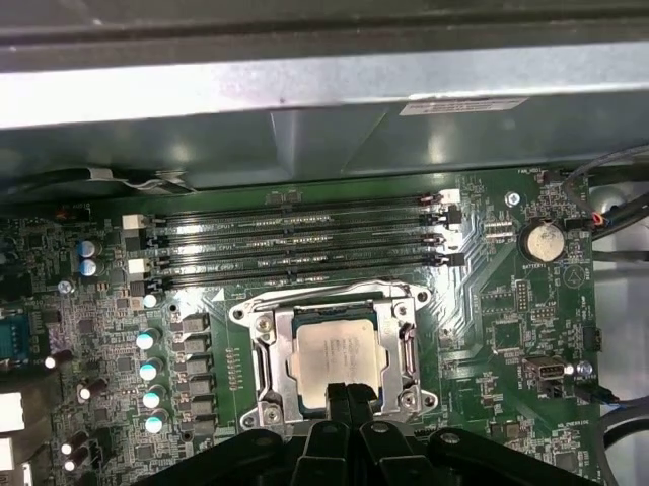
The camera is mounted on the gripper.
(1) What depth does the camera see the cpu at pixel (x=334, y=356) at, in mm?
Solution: approximately 199 mm
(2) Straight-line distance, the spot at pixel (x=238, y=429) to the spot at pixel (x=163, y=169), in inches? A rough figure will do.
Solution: approximately 5 in
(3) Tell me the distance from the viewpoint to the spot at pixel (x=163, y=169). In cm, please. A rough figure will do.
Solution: approximately 16 cm
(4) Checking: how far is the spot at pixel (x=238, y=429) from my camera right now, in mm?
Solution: approximately 205 mm
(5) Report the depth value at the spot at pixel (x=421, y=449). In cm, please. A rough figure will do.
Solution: approximately 10 cm
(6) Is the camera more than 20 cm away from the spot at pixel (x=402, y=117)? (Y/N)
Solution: N
